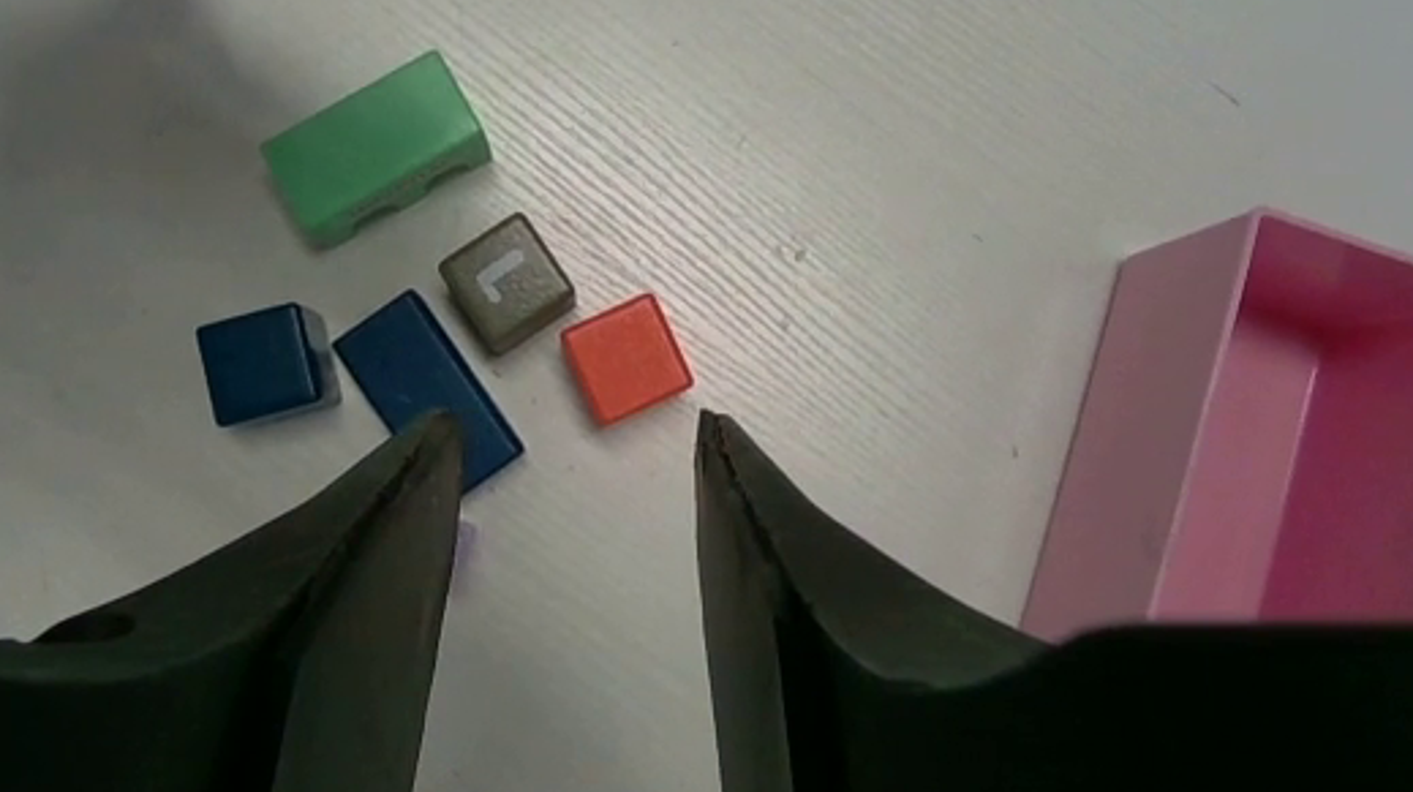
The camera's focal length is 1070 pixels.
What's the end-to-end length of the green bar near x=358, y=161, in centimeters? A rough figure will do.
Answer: 6 cm
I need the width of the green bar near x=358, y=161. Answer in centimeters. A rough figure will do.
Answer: 3 cm
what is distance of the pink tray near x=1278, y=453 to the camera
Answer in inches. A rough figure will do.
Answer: 13 in
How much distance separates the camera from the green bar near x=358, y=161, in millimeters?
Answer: 307 mm
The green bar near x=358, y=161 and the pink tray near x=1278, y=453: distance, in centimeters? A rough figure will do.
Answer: 30 cm
